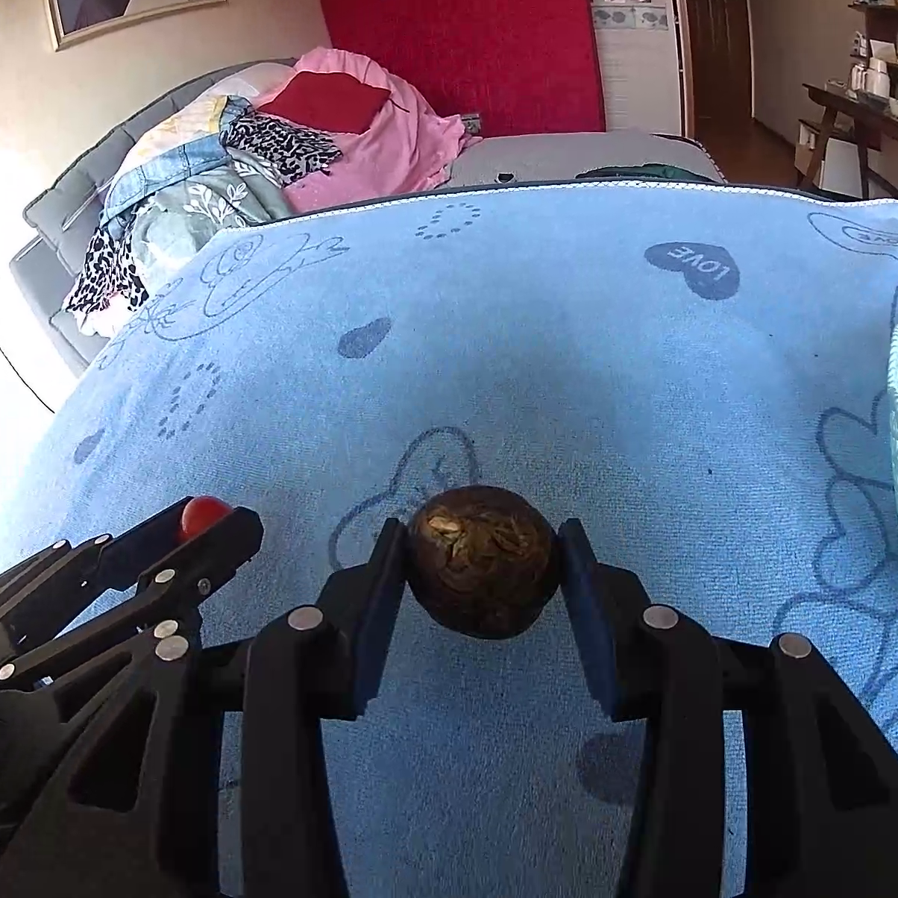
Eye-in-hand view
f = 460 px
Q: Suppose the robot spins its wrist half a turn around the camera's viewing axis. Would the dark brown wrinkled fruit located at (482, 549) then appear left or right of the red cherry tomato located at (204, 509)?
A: left
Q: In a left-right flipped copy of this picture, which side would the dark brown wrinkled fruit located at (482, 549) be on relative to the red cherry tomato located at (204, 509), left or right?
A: left
